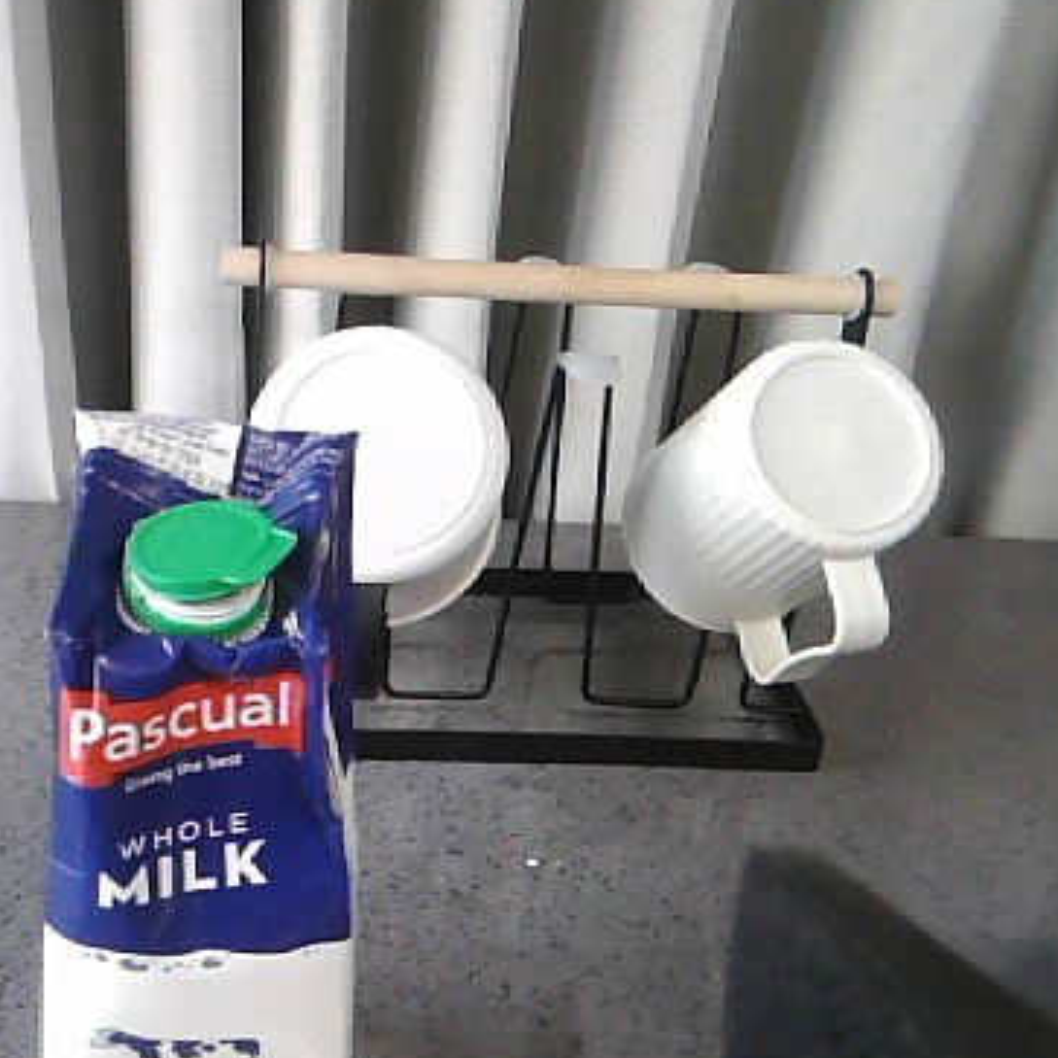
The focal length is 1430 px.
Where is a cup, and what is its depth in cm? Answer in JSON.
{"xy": [773, 499], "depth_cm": 45.6}
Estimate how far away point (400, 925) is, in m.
0.47
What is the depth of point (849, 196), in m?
0.65
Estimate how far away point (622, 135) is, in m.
0.63
